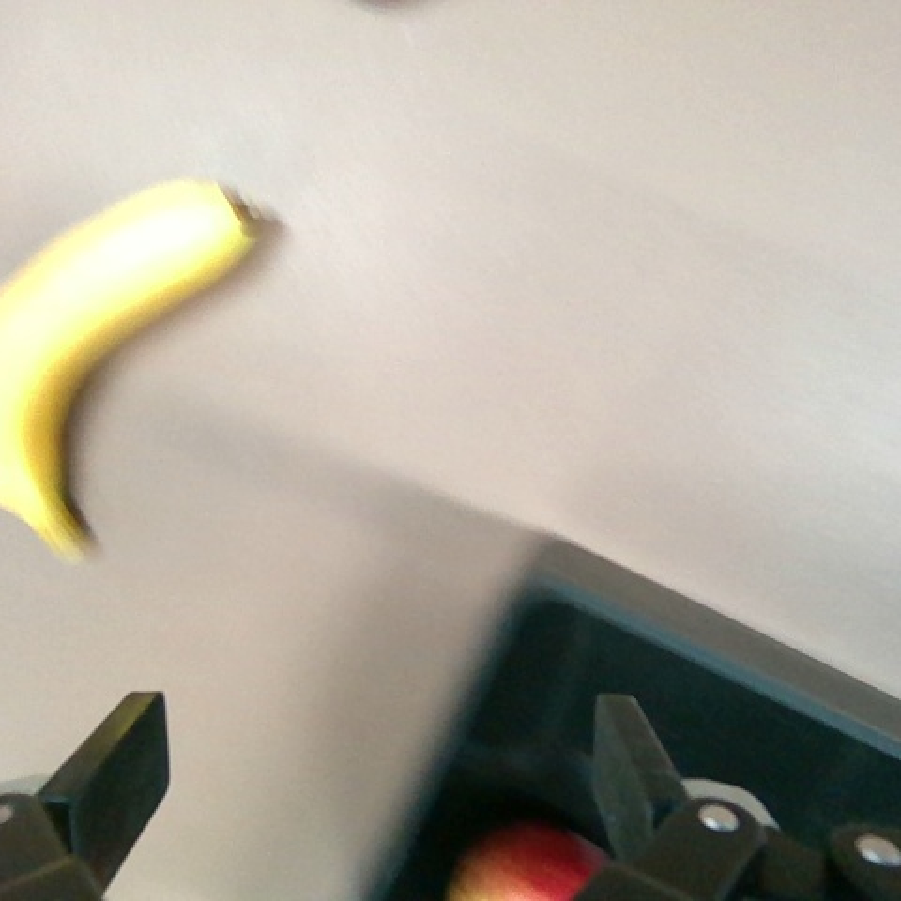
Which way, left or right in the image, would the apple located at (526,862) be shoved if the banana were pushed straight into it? right
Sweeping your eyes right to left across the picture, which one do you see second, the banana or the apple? the banana
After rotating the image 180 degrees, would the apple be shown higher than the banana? yes
